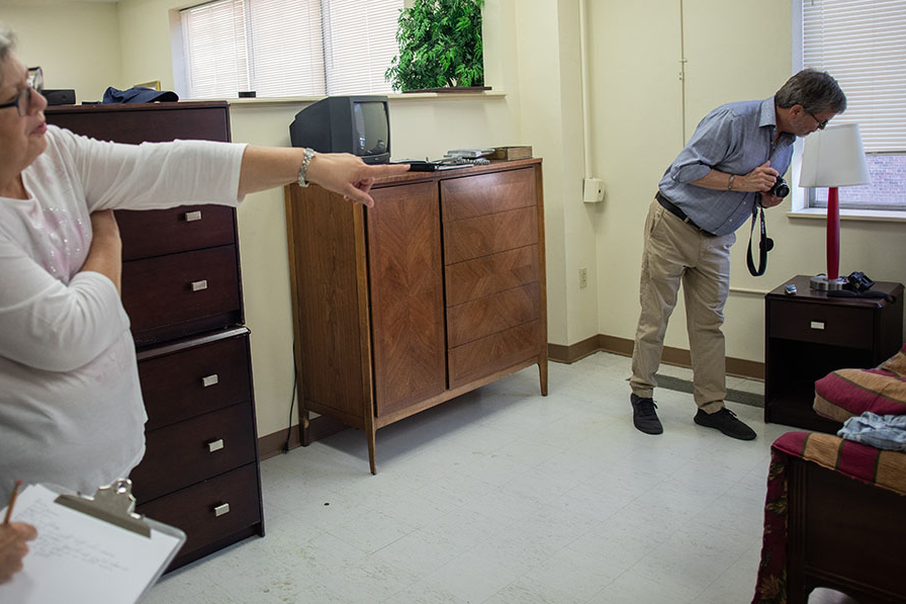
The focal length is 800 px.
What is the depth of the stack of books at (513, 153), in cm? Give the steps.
Edge pixels: (488, 157), (532, 154)
Real size ≈ 20.8 cm
Size in pixels = √((532 − 488)² + (157 − 154)²) = 44 px
Depth = focal length × real size / size in pixels = 800 × 20.8 / 44 = 378.2 cm
